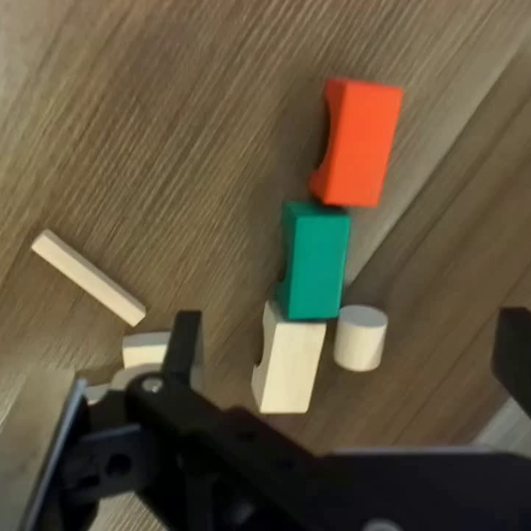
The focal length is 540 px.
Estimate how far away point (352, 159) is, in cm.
27.2
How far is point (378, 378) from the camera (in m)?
0.37
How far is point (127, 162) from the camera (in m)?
0.28
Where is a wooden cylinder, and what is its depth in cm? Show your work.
Location: (360, 337)
Edge pixels: (354, 371), (365, 305)
Apparent span = sqrt((365 - 354)**2 + (371 - 305)**2) = 67 px
Actual span ~ 4.1 cm
Depth = focal length * actual span / apparent span = 540 * 4.1 / 67 = 33.0 cm
